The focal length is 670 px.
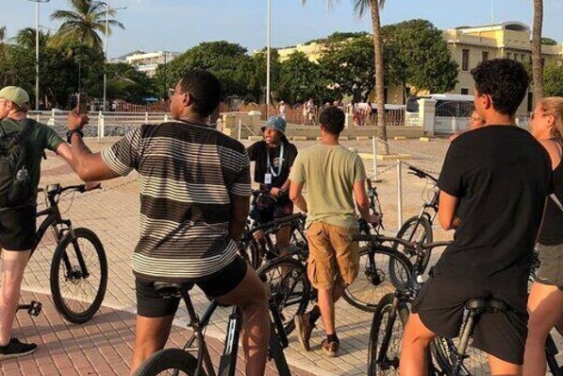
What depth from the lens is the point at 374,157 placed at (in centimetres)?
1264

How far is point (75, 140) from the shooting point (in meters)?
3.45

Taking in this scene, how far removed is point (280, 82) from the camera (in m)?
60.7

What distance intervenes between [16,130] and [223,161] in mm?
2311

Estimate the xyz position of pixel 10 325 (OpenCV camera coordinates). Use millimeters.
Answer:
(-1875, 950, 4819)

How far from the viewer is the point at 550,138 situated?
344 centimetres

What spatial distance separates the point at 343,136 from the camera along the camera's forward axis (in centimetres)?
3345

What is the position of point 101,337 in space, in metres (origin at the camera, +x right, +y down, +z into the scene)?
(-1.39, 1.15, 5.32)

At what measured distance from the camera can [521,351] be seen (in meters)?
2.72

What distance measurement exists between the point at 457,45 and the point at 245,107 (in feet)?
94.8

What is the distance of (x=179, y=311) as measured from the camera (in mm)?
5965

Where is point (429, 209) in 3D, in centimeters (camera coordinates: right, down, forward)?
(168, 24, 752)

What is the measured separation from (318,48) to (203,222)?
66382 mm

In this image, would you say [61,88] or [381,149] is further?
[61,88]

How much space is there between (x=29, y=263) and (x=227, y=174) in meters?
5.40

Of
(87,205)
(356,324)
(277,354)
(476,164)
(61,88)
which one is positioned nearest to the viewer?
(476,164)

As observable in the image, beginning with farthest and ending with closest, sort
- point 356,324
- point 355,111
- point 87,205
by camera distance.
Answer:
point 355,111
point 87,205
point 356,324

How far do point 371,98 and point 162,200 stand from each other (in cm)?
6272

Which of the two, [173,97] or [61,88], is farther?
[61,88]

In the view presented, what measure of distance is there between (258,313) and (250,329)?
90 millimetres

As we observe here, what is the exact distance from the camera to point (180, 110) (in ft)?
10.1

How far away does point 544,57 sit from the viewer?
71991 millimetres

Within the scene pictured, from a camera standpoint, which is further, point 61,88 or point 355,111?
point 61,88
